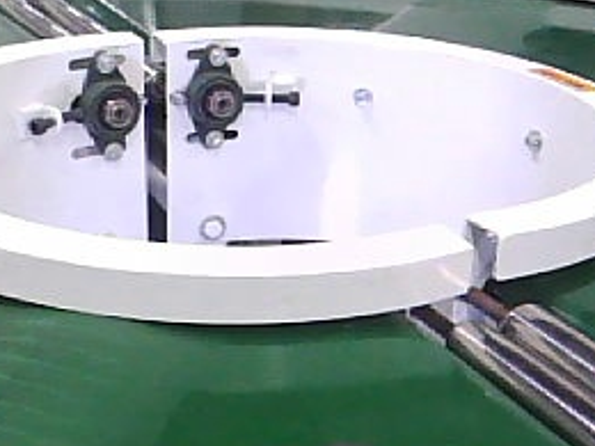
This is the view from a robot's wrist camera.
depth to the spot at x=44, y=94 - 105.4 centimeters
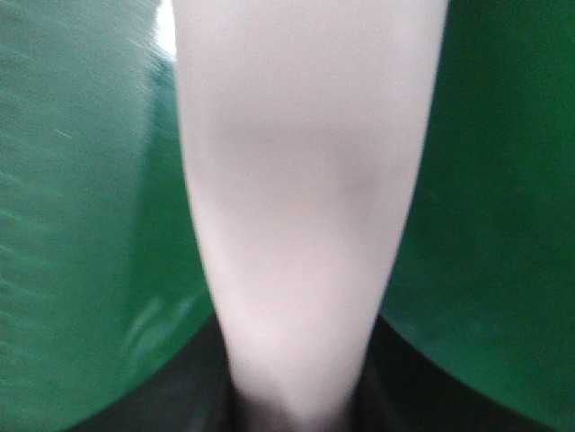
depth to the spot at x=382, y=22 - 6.9 centimeters
